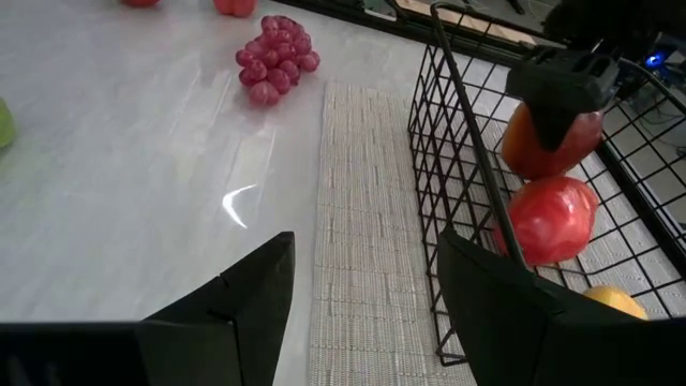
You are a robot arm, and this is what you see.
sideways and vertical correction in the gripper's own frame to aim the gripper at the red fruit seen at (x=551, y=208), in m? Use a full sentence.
To line the gripper up with the red fruit seen at (x=551, y=208) in its own frame, it should move 0.149 m to the right and 0.047 m down.

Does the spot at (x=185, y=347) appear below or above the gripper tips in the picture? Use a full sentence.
The spot at (x=185, y=347) appears below the gripper tips in the picture.

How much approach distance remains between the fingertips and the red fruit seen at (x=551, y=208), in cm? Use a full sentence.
To be level with the red fruit seen at (x=551, y=208), the gripper must still advance 14.6 cm.

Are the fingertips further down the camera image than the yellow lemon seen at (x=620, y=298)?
No.

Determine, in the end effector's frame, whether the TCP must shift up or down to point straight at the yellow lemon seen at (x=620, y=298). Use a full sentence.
For pointing at the yellow lemon seen at (x=620, y=298), the required vertical shift in gripper coordinates is down.

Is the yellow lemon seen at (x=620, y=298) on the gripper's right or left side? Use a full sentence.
Horizontally, the yellow lemon seen at (x=620, y=298) is offset from the gripper to the right.

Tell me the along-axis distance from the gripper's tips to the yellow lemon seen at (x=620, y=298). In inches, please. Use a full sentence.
Along the gripper's pointing direction, the yellow lemon seen at (x=620, y=298) lies ahead of the fingertips by 3.8 in.

